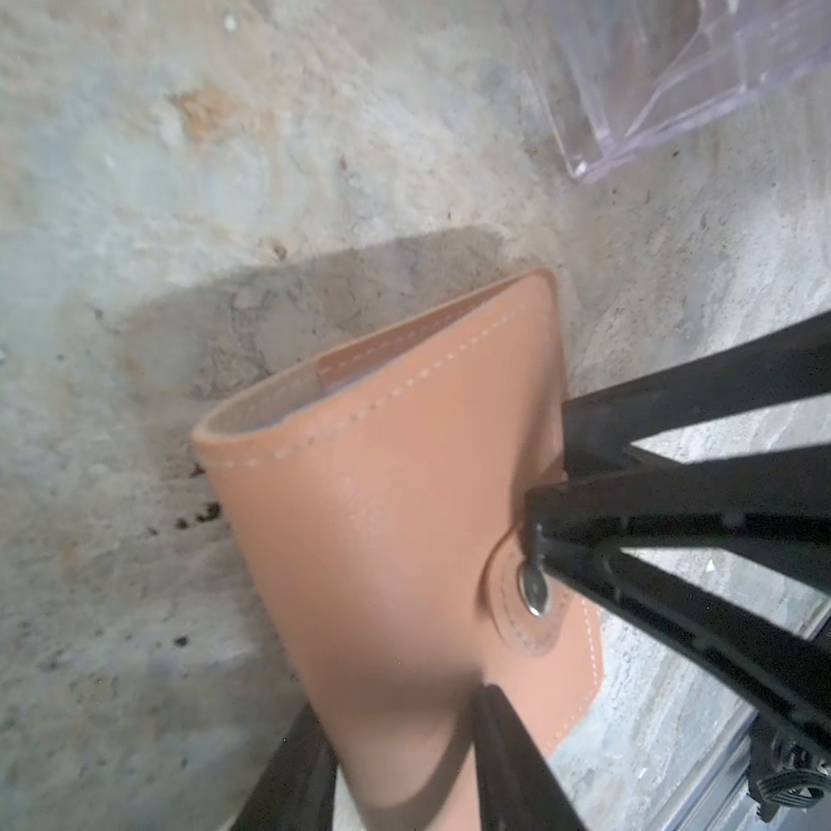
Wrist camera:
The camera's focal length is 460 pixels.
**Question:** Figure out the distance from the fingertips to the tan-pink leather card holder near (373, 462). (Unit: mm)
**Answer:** 53 mm

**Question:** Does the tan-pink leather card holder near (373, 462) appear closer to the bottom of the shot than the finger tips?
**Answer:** no

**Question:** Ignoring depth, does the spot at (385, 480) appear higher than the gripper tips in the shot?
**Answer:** yes

